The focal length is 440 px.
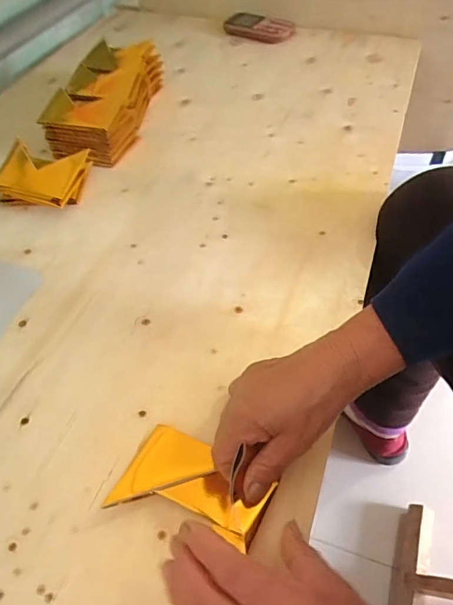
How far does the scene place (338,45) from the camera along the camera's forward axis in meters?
0.854

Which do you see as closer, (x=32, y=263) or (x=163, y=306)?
(x=163, y=306)

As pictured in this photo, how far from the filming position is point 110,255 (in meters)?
0.507

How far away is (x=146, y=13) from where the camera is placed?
3.274 ft

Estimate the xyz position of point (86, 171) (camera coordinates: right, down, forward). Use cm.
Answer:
(-18.1, -16.9, 59.1)

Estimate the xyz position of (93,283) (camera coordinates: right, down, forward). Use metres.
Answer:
(-0.141, -0.020, 0.476)

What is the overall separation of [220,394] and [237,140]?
39.9 cm

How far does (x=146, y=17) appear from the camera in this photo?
38.75 inches

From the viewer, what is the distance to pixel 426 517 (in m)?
0.653

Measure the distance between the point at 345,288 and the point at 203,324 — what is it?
148 millimetres

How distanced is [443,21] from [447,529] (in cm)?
87.2

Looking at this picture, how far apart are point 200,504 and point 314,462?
0.108m

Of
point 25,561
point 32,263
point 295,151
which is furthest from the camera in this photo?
point 295,151

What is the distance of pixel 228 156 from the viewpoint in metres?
0.609

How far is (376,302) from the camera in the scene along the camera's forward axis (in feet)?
1.018

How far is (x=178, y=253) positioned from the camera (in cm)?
49.7

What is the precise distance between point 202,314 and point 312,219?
0.179m

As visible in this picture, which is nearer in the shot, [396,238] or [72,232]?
[396,238]

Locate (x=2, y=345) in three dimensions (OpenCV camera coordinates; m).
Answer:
(-0.218, 0.042, 0.434)

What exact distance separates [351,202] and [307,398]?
0.326 meters

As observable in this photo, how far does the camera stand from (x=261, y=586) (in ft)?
0.737

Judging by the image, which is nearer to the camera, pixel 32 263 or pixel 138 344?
pixel 138 344

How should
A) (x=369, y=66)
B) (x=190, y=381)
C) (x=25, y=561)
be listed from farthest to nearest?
(x=369, y=66)
(x=190, y=381)
(x=25, y=561)
